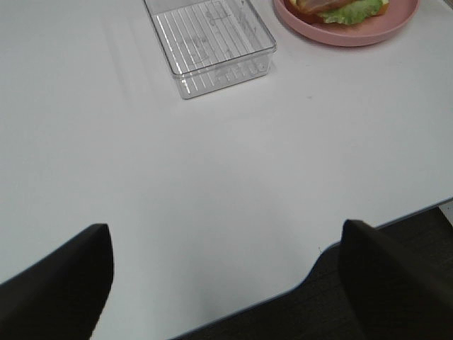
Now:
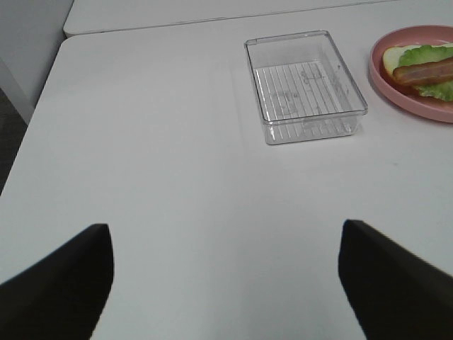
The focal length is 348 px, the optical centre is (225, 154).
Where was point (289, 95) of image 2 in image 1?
[197, 41]
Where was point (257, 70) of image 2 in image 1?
[158, 16]
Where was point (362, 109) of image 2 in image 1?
[272, 46]
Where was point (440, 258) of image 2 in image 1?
[359, 180]
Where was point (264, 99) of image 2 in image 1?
[171, 49]
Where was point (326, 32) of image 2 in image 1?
out of view
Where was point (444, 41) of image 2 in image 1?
out of view
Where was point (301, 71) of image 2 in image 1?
[205, 12]
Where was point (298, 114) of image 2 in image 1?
[209, 61]
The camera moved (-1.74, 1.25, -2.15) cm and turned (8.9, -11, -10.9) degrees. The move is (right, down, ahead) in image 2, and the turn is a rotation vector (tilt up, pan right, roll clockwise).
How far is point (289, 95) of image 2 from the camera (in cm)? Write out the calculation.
In image 1: (197, 41)
Lens distortion: small
Without the rotation = (197, 41) rotated by (-8.9, 11, 10.9) degrees = (280, 101)
Disparity in x = 280 - 289 = -9 px, too small to triangulate
Estimated depth: about 53.8 cm
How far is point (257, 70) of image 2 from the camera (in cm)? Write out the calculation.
In image 1: (158, 16)
Lens distortion: small
Without the rotation = (158, 16) rotated by (-8.9, 11, 10.9) degrees = (248, 73)
Disparity in x = 248 - 257 = -9 px, too small to triangulate
Estimated depth: about 58.7 cm
